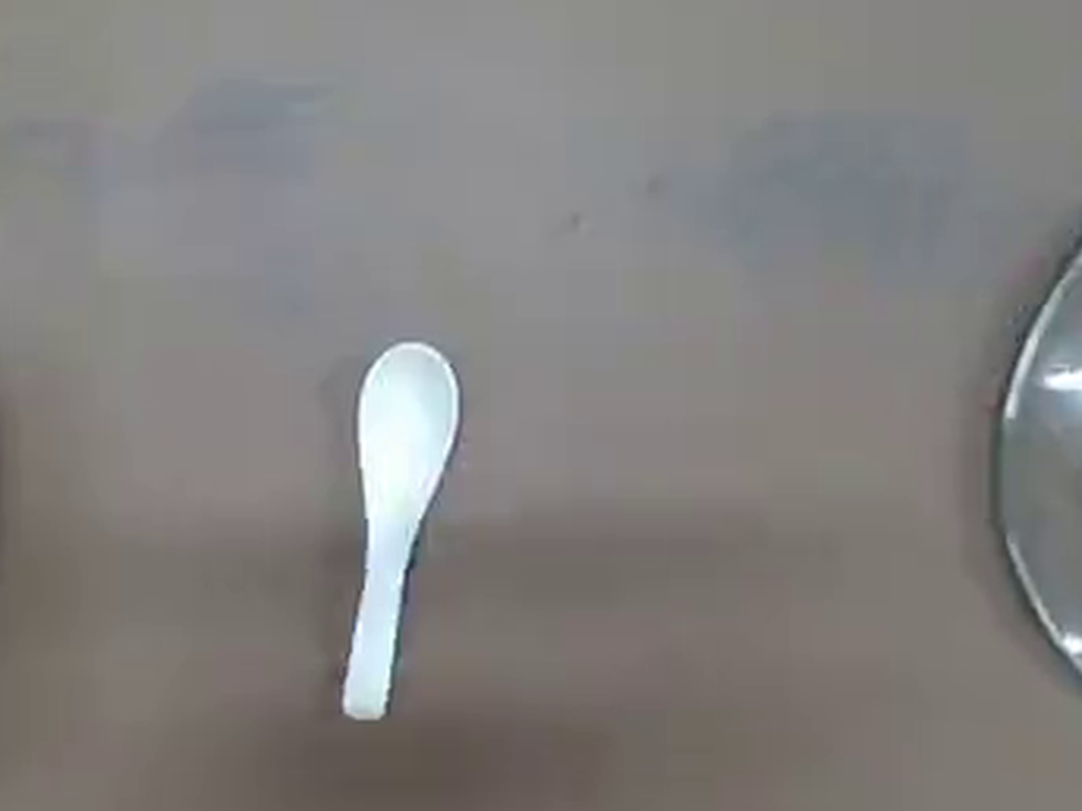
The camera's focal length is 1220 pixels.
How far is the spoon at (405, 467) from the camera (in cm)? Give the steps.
Physical size ≈ 12.0 cm
Edges: (397, 654), (412, 343)
Apparent size = √((412 - 397)² + (654 - 343)²) = 311 px
Distance from the camera = focal length × physical size / apparent size = 1220 × 12.0 / 311 = 47.1 cm
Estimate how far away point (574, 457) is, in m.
0.461
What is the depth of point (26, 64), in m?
0.438
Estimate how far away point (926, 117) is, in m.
0.432
